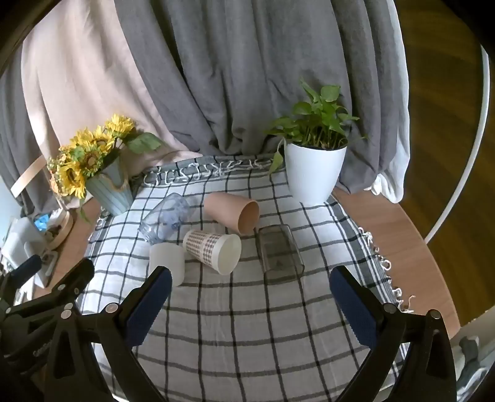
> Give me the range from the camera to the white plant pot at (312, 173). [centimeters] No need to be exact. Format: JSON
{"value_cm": 37}
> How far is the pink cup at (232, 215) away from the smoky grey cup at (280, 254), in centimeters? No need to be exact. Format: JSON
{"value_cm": 12}
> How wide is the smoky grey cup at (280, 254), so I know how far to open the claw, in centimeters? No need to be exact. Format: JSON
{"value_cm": 8}
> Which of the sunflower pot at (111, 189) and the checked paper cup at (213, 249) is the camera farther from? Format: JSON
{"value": "sunflower pot"}
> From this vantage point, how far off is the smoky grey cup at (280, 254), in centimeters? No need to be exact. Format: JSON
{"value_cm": 35}
